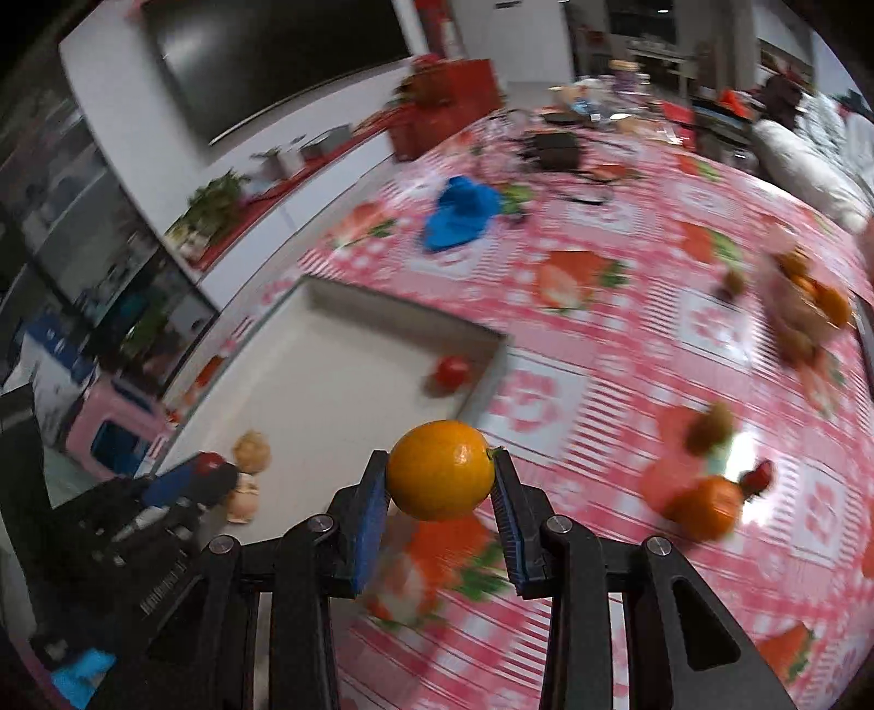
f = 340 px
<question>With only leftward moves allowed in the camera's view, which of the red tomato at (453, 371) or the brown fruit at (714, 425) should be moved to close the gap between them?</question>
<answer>The brown fruit</answer>
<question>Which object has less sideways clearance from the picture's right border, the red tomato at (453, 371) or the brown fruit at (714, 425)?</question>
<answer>The brown fruit</answer>
